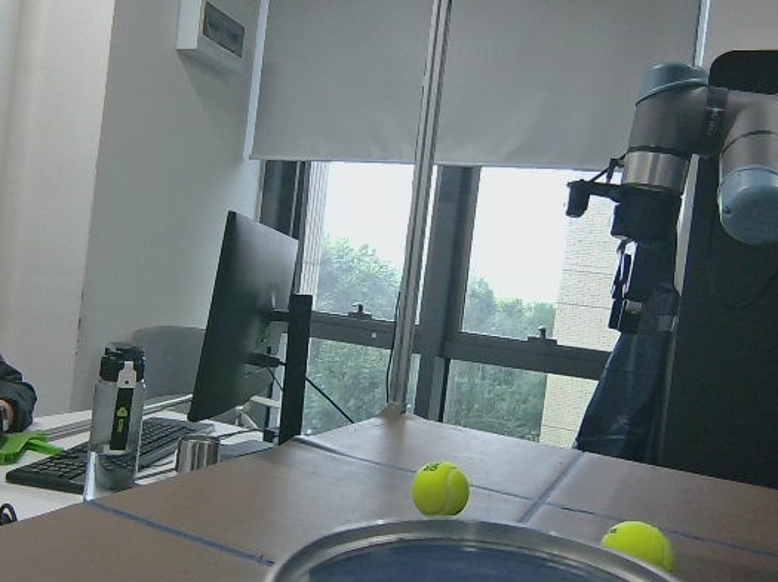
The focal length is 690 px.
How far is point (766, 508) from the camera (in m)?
1.031
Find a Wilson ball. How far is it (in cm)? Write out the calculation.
Pixel: (440, 485)
Edge pixels: (412, 487), (469, 487)
Apparent size = 469 - 412 = 57 px
Real size: about 6.5 cm
Distance from the camera = focal length * real size / apparent size = 690 * 6.5 / 57 = 78.7 cm
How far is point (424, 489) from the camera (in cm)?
78.1
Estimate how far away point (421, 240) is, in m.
1.410
